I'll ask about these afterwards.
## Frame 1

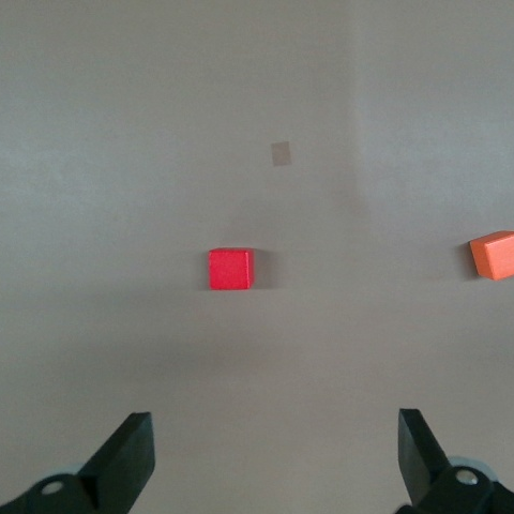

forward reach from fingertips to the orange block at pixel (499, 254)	14 inches
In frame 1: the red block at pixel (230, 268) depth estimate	20 inches
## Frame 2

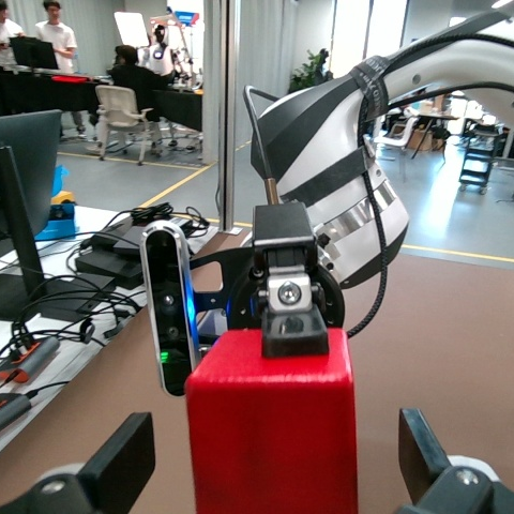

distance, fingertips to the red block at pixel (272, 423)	1 inch
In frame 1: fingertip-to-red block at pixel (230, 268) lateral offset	Left 3 inches
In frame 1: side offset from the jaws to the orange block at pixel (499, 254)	Right 10 inches
